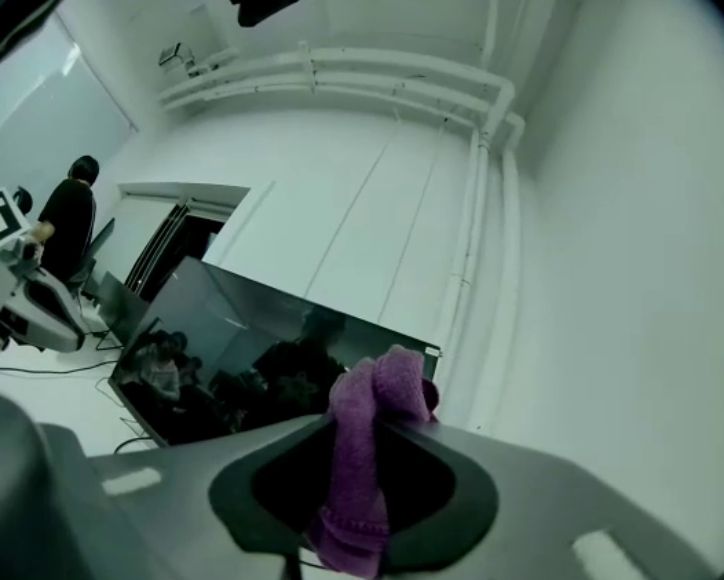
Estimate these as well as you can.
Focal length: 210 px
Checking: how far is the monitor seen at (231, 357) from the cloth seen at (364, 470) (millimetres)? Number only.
328

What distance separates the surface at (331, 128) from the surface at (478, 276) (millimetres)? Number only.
1376

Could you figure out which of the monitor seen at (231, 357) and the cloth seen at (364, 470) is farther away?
monitor

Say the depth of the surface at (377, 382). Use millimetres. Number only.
100

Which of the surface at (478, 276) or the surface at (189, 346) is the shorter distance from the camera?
surface at (189, 346)

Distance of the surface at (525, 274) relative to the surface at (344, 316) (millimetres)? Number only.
849

